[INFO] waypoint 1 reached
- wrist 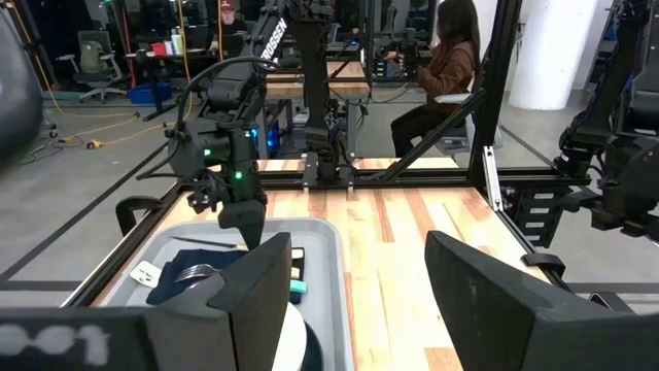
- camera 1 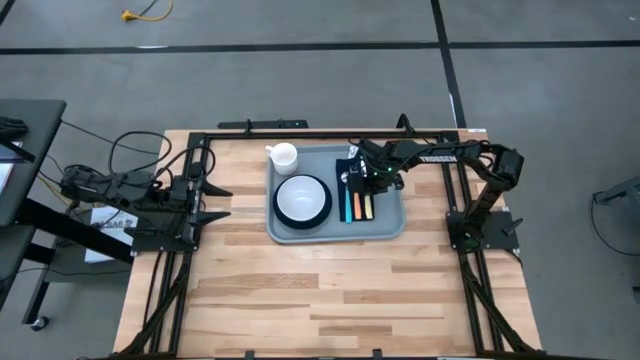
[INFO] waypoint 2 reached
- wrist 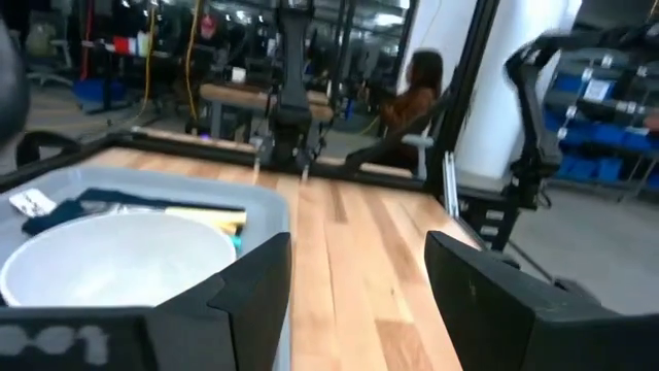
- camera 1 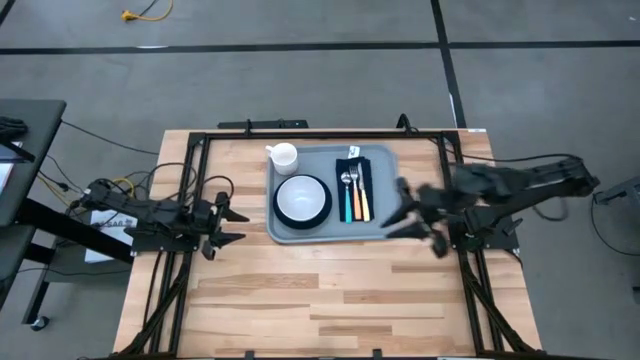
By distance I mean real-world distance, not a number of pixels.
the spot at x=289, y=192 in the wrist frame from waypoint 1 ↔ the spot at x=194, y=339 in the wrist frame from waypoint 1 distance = 0.77 meters
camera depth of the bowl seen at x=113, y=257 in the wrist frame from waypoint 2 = 0.30 meters
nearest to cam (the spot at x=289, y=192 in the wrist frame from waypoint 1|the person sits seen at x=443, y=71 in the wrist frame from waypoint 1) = the spot at x=289, y=192 in the wrist frame from waypoint 1
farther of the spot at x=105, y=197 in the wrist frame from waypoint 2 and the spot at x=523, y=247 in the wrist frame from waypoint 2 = the spot at x=523, y=247 in the wrist frame from waypoint 2
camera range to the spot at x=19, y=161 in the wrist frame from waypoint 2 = 0.57 meters
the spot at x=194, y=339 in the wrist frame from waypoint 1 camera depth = 0.05 meters
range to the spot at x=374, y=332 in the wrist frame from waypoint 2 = 0.34 meters
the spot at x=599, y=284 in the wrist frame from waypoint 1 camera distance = 1.65 meters
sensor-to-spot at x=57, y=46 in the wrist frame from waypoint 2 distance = 4.23 meters
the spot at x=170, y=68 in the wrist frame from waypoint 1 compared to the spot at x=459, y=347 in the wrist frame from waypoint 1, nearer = the spot at x=459, y=347 in the wrist frame from waypoint 1
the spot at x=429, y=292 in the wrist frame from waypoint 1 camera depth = 0.52 meters
